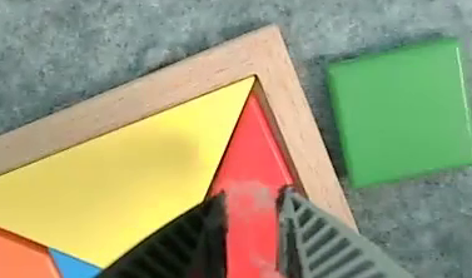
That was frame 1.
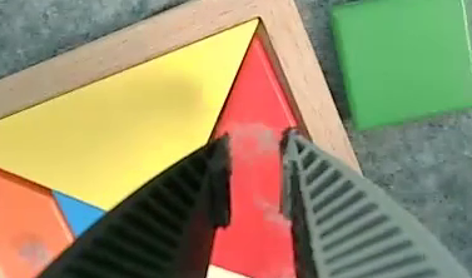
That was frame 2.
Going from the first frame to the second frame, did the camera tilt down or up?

down

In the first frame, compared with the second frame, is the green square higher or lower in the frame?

lower

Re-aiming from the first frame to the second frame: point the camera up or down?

down

